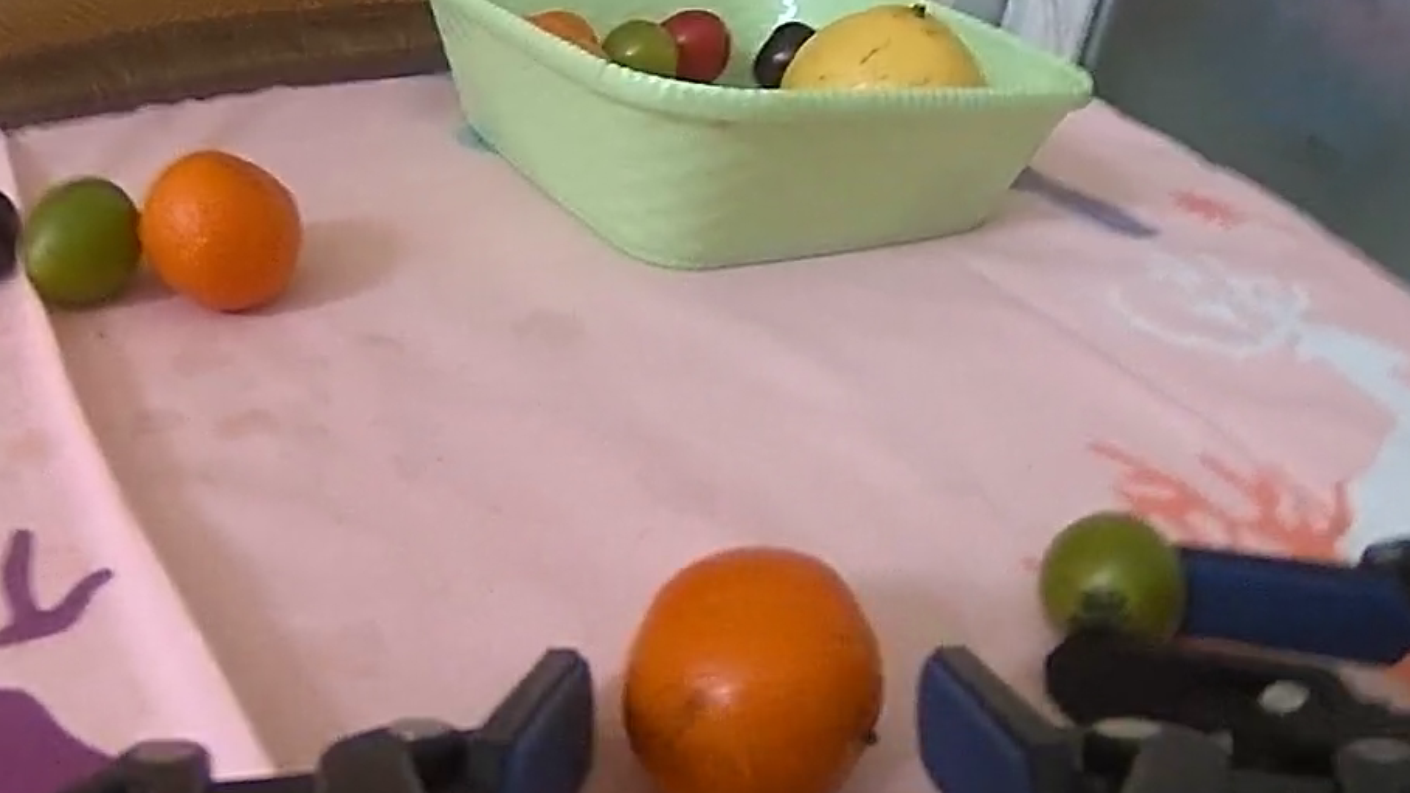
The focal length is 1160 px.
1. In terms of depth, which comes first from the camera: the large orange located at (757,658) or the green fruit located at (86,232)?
large orange
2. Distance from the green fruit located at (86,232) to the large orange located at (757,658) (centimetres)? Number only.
18.2
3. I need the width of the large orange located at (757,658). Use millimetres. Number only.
36
